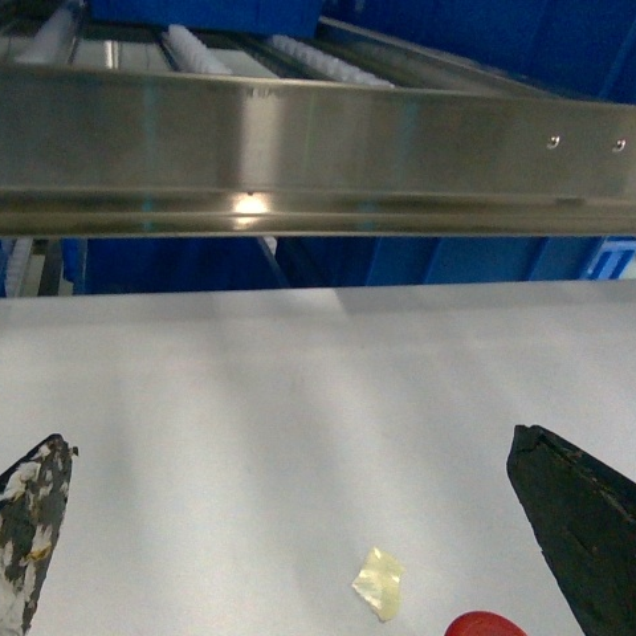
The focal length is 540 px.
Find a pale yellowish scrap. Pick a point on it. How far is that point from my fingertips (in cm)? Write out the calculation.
Where the fingertips would meet: pixel (294, 455), depth ≈ 10.0 cm
Pale yellowish scrap: pixel (376, 582), depth ≈ 28.2 cm
Forward = object depth - fingertip depth = 28.2 - 10.0 = 18.2 cm
Right of the fingertips ≈ 5.9 cm
Down from the fingertips ≈ 10.8 cm
Straight-line distance = √(forward² + right² + down²) = √(18.2² + 5.9² + 10.8²) = 22.0 cm
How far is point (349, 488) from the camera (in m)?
0.323
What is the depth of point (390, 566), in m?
0.289
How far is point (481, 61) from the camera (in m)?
0.554
